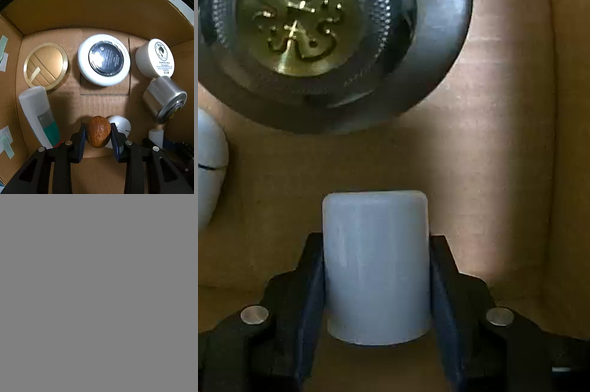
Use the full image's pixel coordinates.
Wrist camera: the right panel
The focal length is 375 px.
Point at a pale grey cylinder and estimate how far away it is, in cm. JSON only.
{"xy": [377, 265], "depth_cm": 9.3}
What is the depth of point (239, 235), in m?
0.163
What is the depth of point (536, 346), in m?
0.062
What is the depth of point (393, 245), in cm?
9.5
